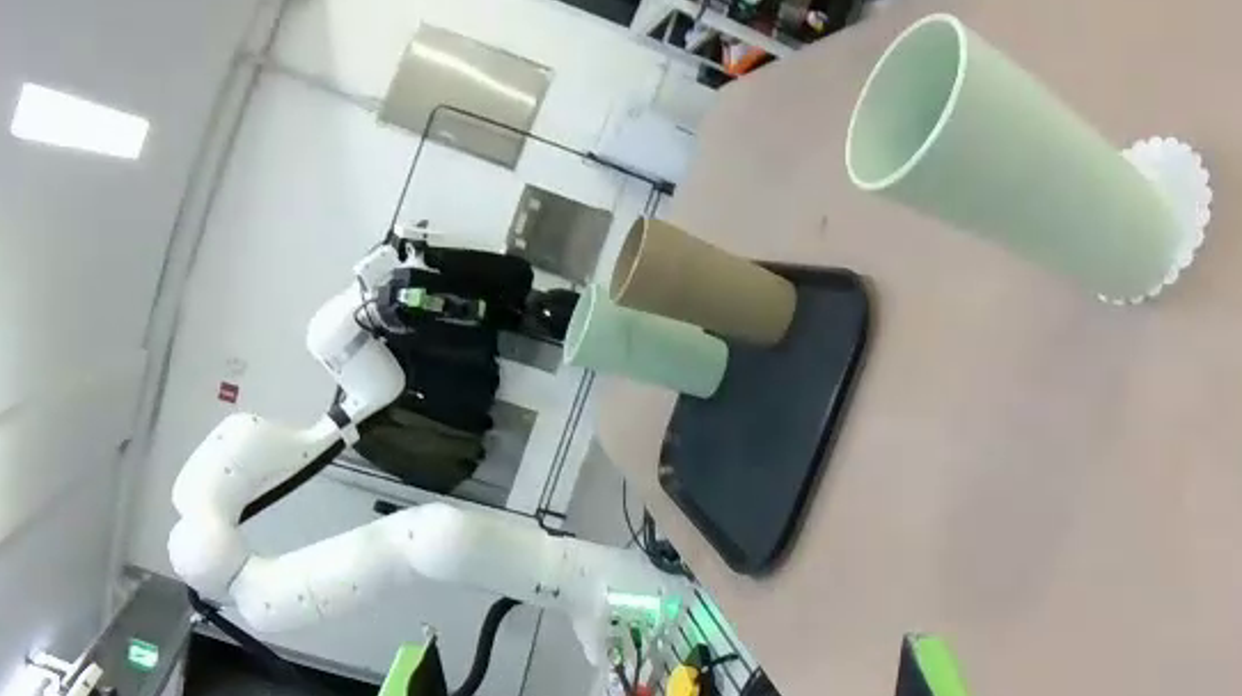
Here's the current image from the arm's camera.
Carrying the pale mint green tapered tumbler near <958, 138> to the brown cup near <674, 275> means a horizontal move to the left in the frame.
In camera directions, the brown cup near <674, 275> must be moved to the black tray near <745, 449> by 6.7 centimetres right, 14.9 centimetres down and 6.5 centimetres forward.
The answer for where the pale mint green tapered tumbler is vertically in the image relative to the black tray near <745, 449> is up.
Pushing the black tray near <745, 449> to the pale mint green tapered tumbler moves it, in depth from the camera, closer
